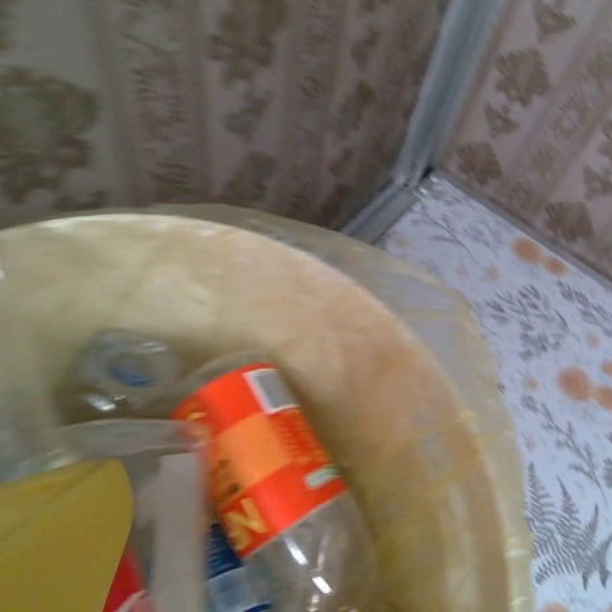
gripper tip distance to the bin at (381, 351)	0.141 m
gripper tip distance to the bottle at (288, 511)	0.158 m
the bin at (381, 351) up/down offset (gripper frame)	down: 0.056 m
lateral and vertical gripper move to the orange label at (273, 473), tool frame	left: 0.051 m / down: 0.106 m
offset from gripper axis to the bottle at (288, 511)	left: 0.043 m / down: 0.117 m
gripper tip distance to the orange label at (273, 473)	0.159 m
